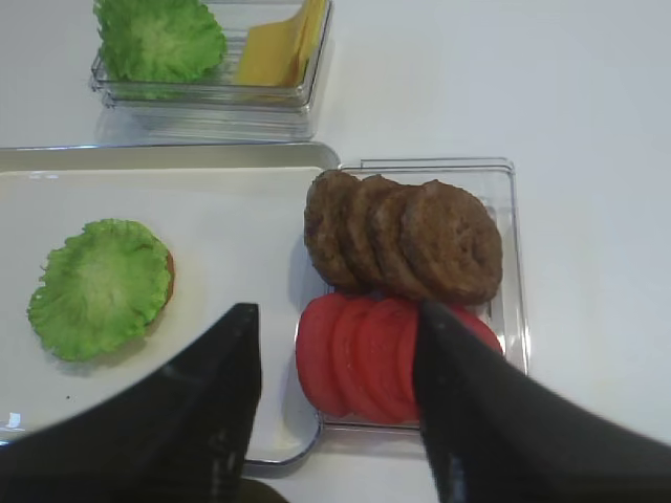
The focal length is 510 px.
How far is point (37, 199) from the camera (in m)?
0.479
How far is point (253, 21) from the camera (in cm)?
52.3
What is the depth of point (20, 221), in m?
0.471
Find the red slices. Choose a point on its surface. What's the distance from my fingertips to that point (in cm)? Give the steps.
Where the fingertips would meet: at (337, 377), depth ≈ 11.9 cm
Red slices: at (367, 357), depth ≈ 32.7 cm
Forward = object depth - fingertip depth = 32.7 - 11.9 = 20.8 cm
Right of the fingertips ≈ 1.9 cm
Down from the fingertips ≈ 4.5 cm
Straight-line distance = √(forward² + right² + down²) = √(20.8² + 1.9² + 4.5²) = 21.4 cm
